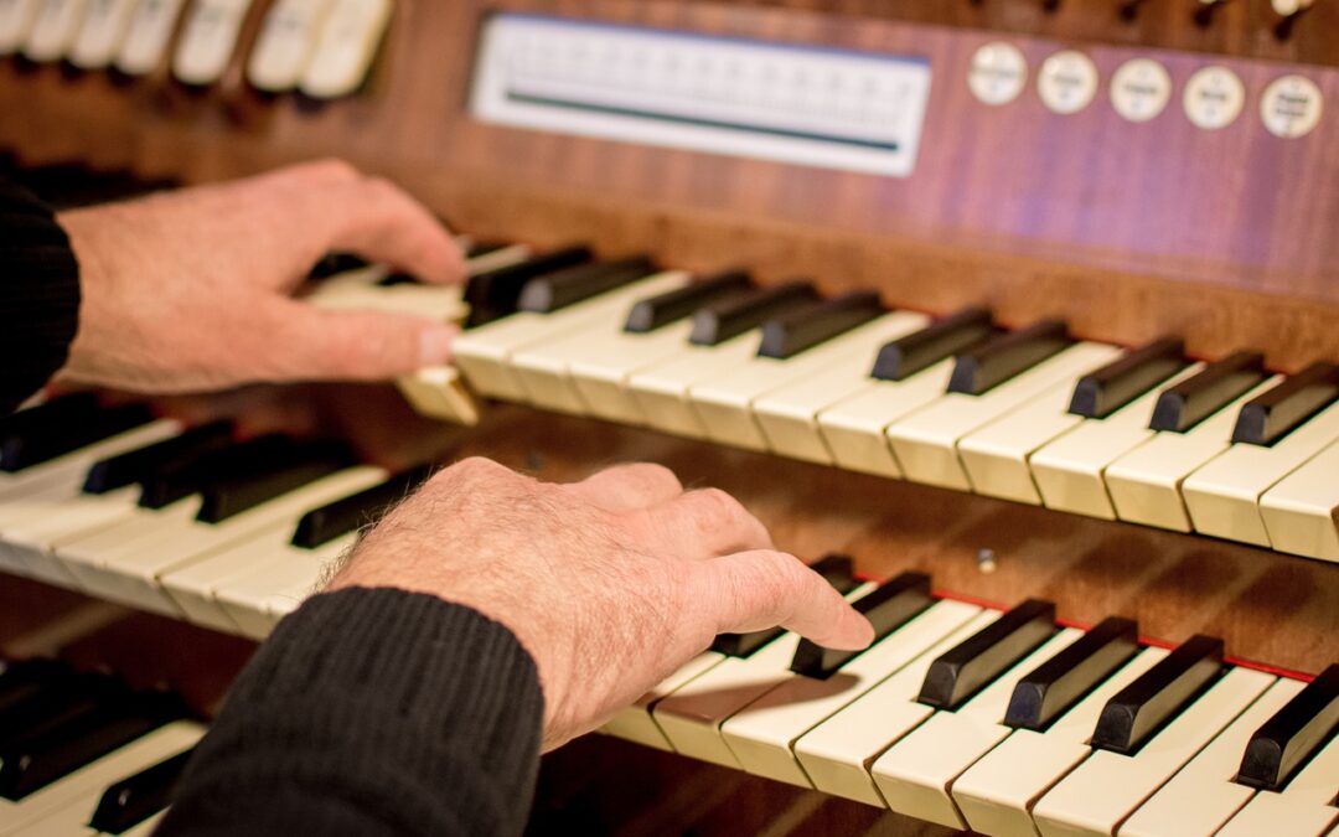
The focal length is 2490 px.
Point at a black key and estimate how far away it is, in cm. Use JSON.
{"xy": [273, 480], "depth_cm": 91.0}
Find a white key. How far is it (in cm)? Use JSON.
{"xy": [187, 541], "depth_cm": 87.2}
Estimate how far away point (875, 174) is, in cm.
87.6
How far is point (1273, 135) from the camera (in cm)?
80.8
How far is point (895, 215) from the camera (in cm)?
87.1
